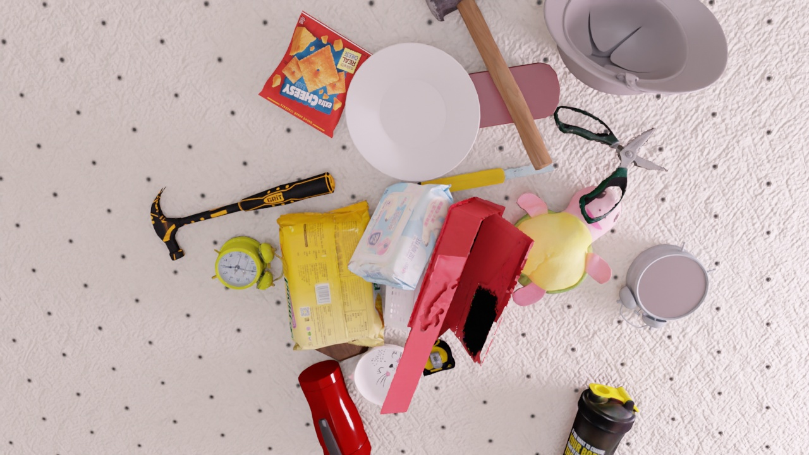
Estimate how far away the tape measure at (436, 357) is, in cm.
102.2
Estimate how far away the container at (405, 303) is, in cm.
97.0
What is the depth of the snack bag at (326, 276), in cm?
95.0
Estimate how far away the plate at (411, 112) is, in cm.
88.3
